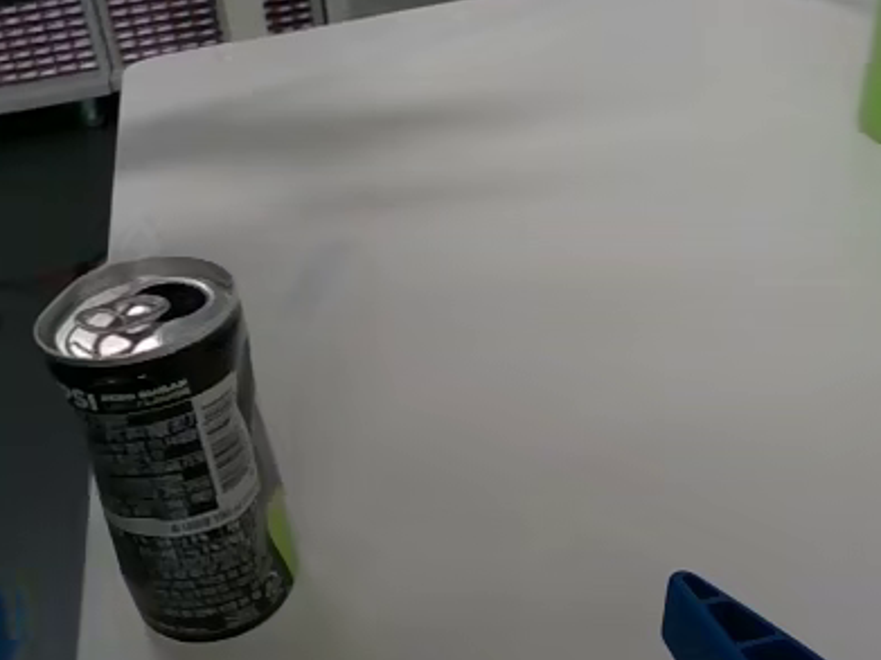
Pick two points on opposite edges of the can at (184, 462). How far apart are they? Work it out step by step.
Actual size ~ 11.2 cm
Edges: (118, 263), (242, 635)
Size in pixels = sqrt((242 - 118)**2 + (635 - 263)**2) = 392 px
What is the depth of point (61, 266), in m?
2.40
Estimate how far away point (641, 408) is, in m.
0.33
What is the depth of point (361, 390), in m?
0.36
